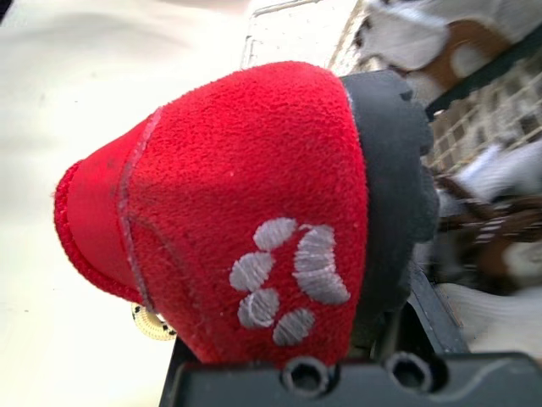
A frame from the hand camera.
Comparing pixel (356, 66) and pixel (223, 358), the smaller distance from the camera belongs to pixel (223, 358).
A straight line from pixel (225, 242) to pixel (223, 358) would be 0.02 m long.
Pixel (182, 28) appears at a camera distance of 0.35 m.
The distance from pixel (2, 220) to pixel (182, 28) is 0.25 m.
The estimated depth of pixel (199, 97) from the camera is 0.06 m.
